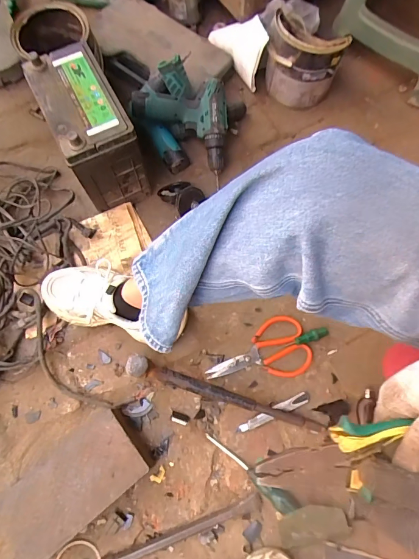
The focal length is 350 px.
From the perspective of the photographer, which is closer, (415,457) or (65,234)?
(415,457)

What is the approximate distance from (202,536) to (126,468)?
170 mm

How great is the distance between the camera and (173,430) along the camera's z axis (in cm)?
61.6

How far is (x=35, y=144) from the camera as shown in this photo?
0.748 metres

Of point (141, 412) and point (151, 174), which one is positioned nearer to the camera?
point (141, 412)

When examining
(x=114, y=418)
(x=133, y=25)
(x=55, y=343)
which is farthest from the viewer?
(x=133, y=25)

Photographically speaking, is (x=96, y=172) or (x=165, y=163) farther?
(x=165, y=163)

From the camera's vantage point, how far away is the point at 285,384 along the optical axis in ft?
2.132

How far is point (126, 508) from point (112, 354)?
9.93 inches

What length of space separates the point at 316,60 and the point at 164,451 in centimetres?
78.2

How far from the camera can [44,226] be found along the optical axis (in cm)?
68.1

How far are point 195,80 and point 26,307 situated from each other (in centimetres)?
57.5

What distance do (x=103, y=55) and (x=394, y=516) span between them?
0.853 meters

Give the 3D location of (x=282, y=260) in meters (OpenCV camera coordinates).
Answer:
(0.065, -0.017, 0.309)

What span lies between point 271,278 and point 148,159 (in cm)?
49.3

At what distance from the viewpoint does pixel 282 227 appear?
0.946 feet

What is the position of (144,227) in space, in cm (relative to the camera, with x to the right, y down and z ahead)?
(-13.0, -10.5, 70.7)

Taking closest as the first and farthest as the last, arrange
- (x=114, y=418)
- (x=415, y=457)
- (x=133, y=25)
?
(x=415, y=457)
(x=114, y=418)
(x=133, y=25)

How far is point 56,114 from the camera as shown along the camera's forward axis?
550 mm

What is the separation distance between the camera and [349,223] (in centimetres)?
27.6

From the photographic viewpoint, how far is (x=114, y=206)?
0.688m

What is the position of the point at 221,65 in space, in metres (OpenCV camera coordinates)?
(0.027, -0.455, 0.748)

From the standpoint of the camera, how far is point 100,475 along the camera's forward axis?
0.547 m
